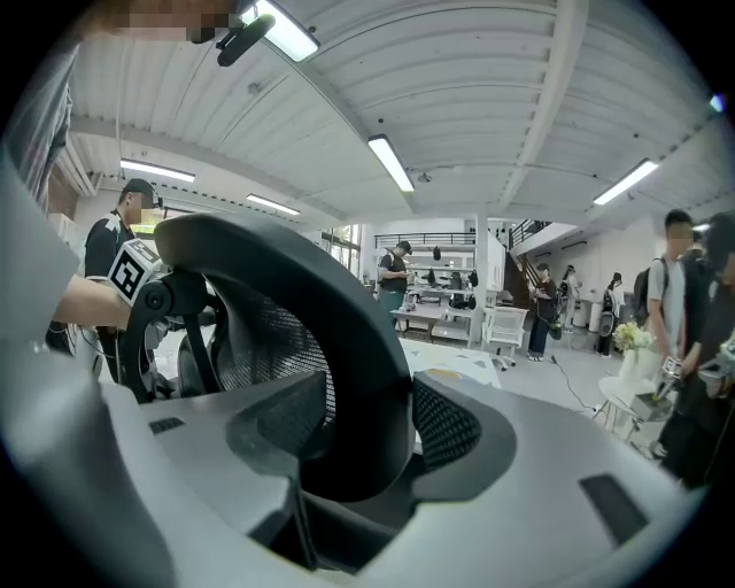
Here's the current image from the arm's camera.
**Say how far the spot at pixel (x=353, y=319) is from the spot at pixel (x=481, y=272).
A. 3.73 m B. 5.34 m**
A

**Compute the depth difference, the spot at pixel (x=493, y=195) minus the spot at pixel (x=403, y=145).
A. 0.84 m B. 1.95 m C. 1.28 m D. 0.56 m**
A

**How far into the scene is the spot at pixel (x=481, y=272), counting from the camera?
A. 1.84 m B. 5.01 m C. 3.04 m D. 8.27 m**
C

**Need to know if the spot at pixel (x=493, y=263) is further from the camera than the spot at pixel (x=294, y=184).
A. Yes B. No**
A

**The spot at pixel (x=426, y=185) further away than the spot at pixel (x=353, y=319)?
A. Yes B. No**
A

